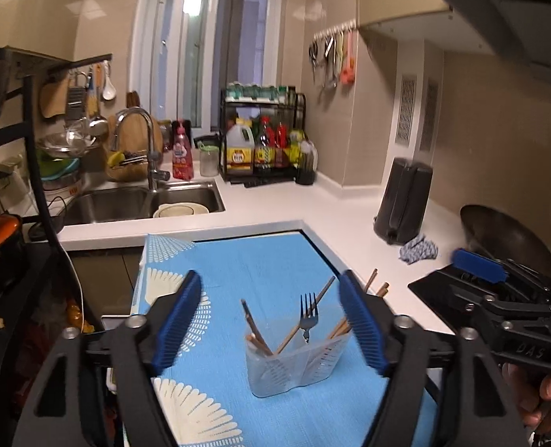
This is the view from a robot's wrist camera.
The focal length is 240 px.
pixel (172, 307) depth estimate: 0.093 m.
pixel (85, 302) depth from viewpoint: 0.652 m.
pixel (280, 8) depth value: 0.927 m.
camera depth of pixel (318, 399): 0.325 m.
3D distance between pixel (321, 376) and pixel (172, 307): 0.364 m.
